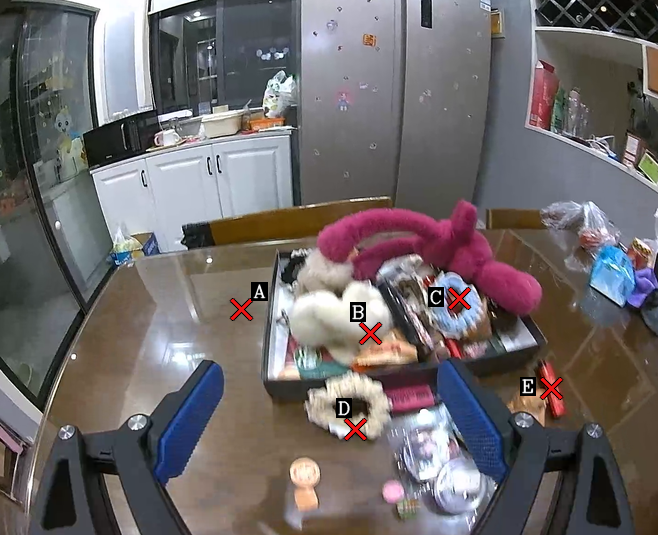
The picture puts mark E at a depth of 9 in.
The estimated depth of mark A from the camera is 14 in.
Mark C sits 12 in from the camera.
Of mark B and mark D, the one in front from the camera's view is mark D.
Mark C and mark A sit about 11 in from each other.
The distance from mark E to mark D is 9 in.
